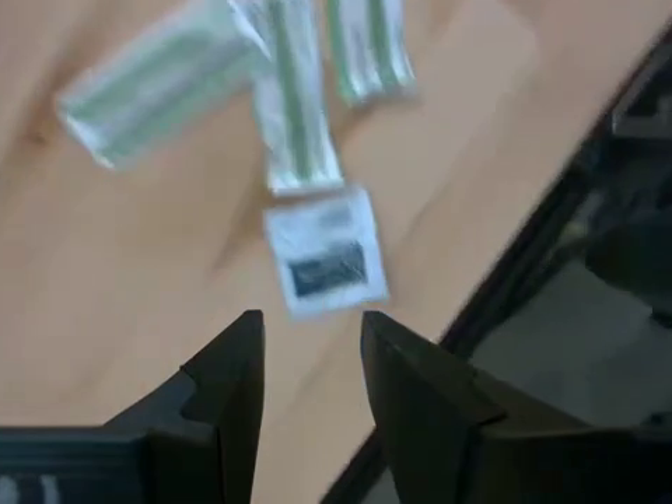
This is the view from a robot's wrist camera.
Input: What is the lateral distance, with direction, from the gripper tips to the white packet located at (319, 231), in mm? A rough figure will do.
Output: right 12 millimeters
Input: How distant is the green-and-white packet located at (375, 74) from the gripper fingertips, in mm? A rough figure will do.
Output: 153 millimeters
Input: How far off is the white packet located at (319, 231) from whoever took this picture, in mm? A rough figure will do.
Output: 226 millimeters
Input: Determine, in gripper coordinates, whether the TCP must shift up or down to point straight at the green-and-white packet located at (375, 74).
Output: up
